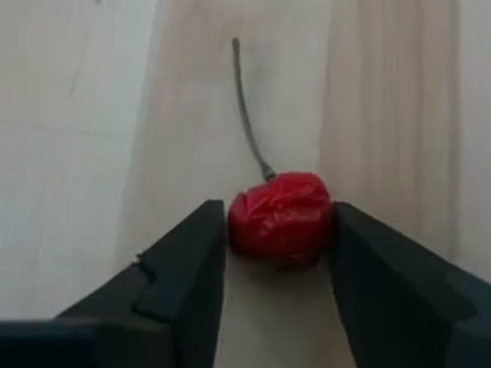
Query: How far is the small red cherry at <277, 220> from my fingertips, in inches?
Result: about 0.3 in
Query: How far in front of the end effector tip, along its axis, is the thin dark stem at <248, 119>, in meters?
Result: about 0.015 m
